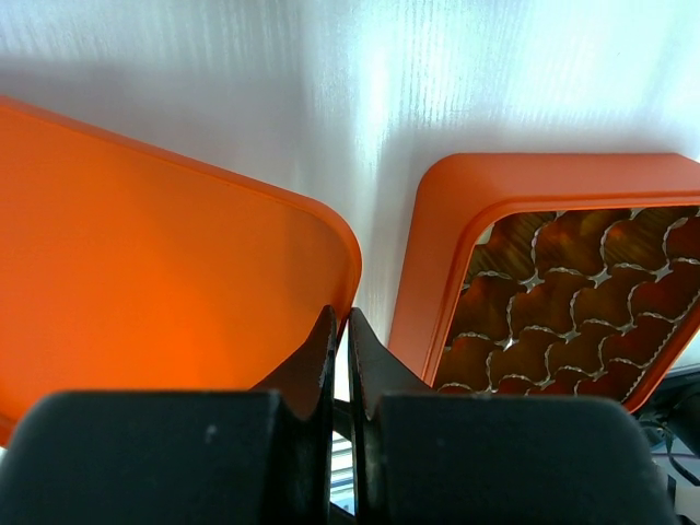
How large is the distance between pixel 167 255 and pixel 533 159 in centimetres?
18.4

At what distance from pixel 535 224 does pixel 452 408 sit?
19.7cm

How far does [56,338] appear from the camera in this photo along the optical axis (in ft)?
0.635

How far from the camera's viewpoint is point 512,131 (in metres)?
0.223

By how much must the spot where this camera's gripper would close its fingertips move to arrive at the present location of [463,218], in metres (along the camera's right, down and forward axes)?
(0.053, -0.039, 0.041)

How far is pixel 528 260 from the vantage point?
21.7cm

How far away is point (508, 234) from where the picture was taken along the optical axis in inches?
9.07

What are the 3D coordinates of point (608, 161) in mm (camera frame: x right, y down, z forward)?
(142, -57, 234)

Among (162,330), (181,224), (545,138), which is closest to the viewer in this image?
(181,224)

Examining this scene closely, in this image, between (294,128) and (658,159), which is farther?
(658,159)

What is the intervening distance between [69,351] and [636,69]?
0.311m

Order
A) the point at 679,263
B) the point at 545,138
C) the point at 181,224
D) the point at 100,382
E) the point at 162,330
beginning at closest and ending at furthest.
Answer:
1. the point at 181,224
2. the point at 162,330
3. the point at 100,382
4. the point at 545,138
5. the point at 679,263

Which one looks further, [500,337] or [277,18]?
[500,337]

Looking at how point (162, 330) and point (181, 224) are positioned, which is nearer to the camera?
point (181, 224)

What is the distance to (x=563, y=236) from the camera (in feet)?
0.794

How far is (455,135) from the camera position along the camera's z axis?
0.216 m

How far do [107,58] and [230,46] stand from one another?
4.6 centimetres

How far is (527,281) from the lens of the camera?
0.216 m

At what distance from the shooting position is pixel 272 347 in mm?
166

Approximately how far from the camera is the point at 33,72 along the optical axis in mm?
160

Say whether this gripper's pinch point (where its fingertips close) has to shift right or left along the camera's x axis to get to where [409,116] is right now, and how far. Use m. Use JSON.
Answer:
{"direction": "right", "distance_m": 0.031}

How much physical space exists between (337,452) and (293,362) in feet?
0.071

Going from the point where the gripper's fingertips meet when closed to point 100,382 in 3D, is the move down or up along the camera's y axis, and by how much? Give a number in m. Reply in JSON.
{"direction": "down", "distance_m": 0.037}

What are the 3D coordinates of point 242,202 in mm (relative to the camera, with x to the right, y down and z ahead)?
(-35, -20, 140)

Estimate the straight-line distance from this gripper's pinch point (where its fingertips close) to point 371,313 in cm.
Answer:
12.8

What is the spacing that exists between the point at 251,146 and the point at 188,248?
6.5 centimetres

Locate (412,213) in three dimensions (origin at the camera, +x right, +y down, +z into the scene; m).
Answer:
(0.034, -0.028, 0.238)
